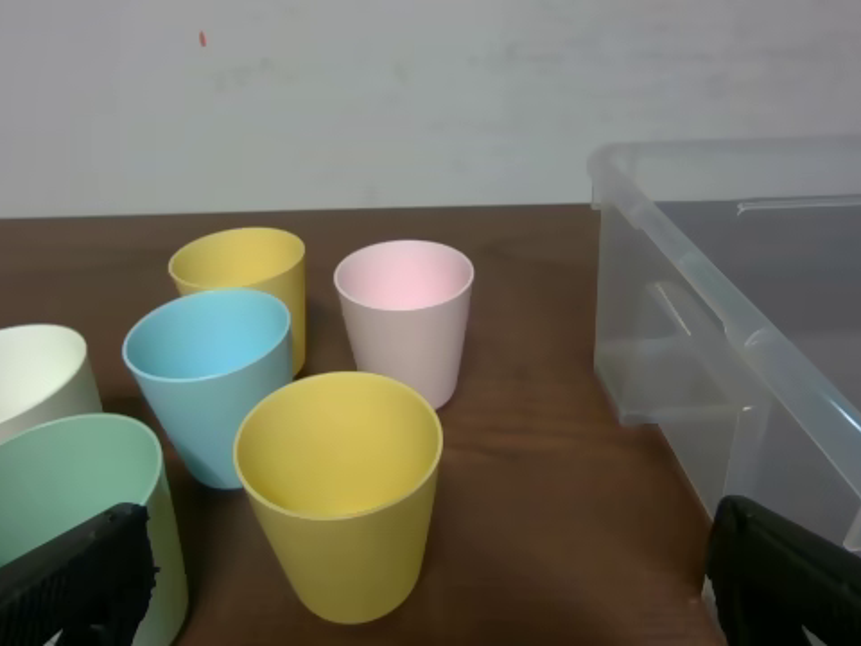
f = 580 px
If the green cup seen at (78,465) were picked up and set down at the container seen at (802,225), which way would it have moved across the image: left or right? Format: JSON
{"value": "right"}

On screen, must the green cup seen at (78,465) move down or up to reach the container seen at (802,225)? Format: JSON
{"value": "up"}

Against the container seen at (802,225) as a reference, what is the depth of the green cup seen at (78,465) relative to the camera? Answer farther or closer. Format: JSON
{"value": "closer"}

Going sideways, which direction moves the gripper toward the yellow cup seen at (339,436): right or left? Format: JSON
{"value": "left"}

